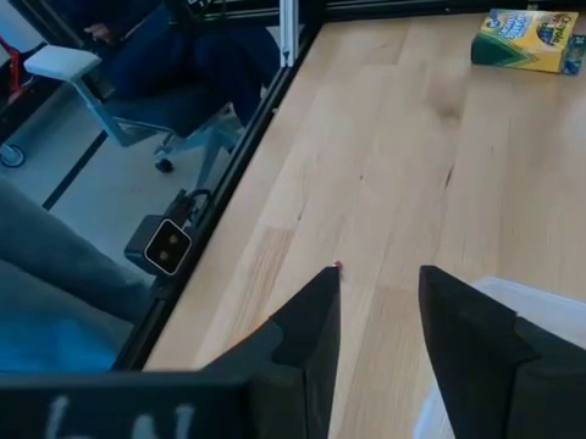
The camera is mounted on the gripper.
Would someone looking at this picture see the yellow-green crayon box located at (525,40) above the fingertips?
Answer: Yep
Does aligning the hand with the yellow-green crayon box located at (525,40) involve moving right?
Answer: Yep
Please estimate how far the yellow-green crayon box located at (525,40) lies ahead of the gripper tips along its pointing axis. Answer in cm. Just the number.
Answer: 37.0
